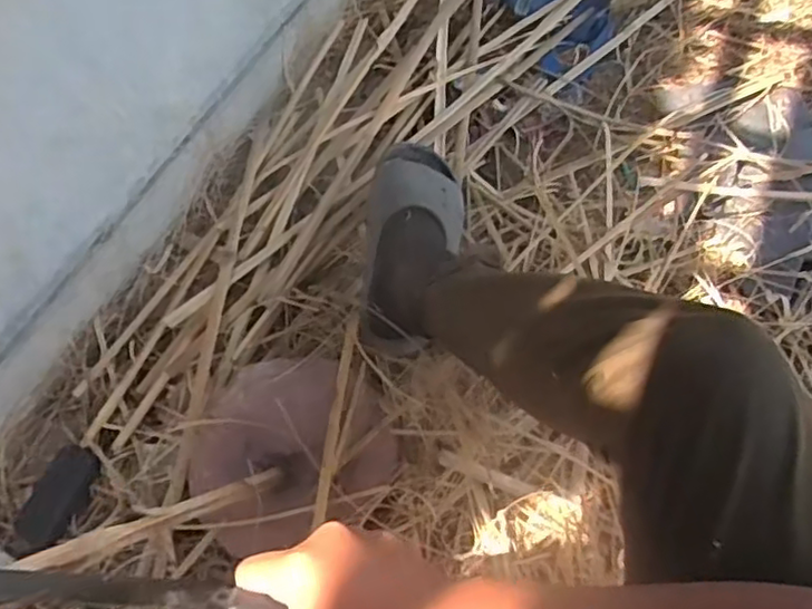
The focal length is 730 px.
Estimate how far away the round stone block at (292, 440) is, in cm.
75.4
